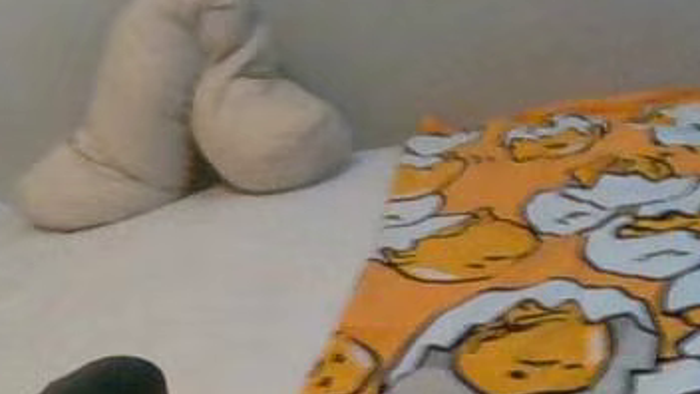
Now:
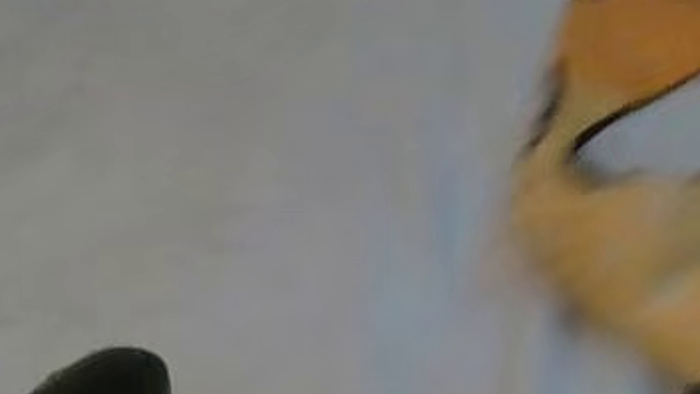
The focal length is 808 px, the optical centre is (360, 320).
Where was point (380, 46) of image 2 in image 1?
out of view
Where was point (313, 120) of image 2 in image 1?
out of view
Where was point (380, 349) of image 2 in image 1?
out of view
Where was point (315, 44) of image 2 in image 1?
out of view
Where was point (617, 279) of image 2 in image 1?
out of view
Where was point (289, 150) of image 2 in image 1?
out of view
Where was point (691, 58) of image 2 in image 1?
out of view
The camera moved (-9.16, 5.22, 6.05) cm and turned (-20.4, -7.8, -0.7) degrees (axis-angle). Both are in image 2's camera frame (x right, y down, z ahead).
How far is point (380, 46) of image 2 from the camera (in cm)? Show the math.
Match in image 1: out of view, so can't triangulate
Estimated depth ≈ 48.6 cm
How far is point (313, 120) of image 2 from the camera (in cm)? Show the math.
Match in image 1: out of view, so can't triangulate
Estimated depth ≈ 44.7 cm
